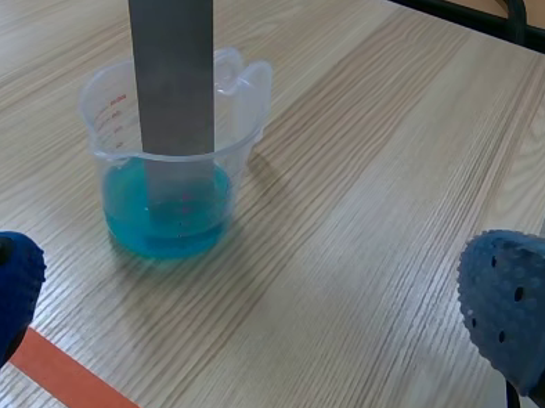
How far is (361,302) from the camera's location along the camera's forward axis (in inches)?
12.18

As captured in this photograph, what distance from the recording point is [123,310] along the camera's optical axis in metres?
0.279

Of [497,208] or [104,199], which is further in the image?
[497,208]

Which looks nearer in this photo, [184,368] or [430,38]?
[184,368]

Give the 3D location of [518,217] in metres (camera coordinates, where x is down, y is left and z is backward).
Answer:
(0.010, -0.163, -0.383)

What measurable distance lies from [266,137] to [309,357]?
0.595 ft

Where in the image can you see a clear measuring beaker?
(239, 118)

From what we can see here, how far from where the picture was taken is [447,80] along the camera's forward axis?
1.657ft

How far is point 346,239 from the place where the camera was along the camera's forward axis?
0.343 m

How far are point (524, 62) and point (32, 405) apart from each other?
1.718ft

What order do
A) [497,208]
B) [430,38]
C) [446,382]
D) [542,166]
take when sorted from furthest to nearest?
[430,38] → [542,166] → [497,208] → [446,382]

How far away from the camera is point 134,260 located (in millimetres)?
303

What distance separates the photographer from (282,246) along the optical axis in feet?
1.081

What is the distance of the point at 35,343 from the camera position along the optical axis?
0.255m

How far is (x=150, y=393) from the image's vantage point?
0.248 m

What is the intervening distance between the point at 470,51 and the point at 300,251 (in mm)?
330

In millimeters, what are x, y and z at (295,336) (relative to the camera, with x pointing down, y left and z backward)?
(70, -12, -286)

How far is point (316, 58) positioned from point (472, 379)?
31.3 cm
